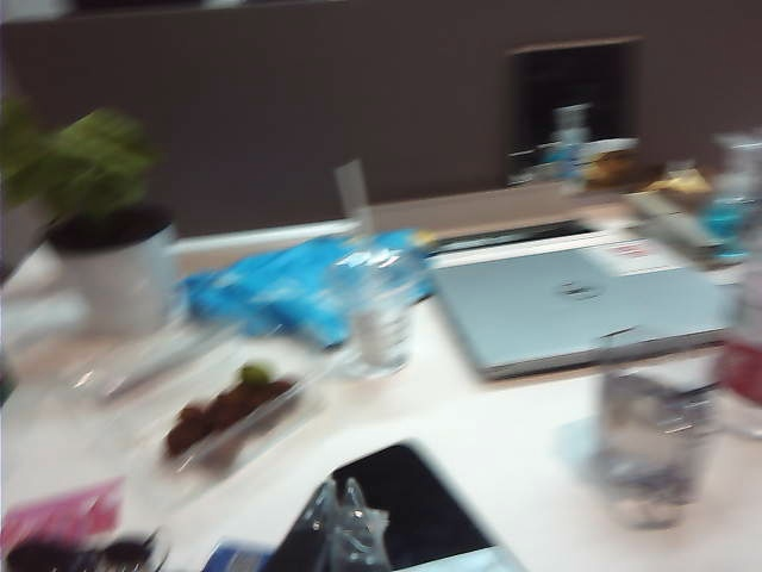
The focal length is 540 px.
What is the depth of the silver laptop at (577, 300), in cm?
64.3
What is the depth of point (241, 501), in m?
0.414
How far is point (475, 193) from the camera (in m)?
0.854
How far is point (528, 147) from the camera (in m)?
0.866
